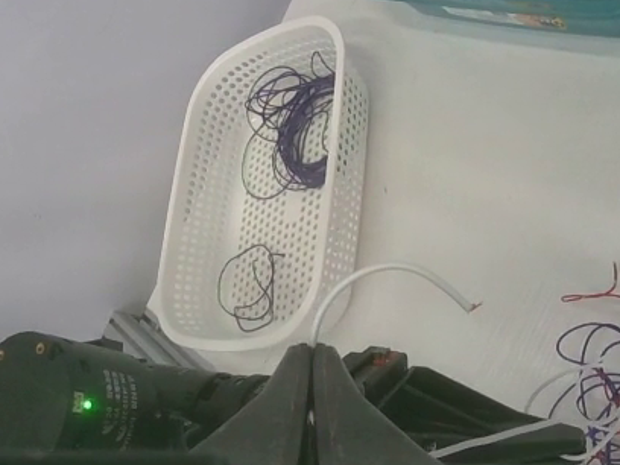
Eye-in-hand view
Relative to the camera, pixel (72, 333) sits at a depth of 83 cm.
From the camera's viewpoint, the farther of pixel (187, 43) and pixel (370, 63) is pixel (187, 43).
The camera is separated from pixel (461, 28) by 62 cm.
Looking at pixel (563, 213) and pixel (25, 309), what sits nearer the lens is pixel (563, 213).
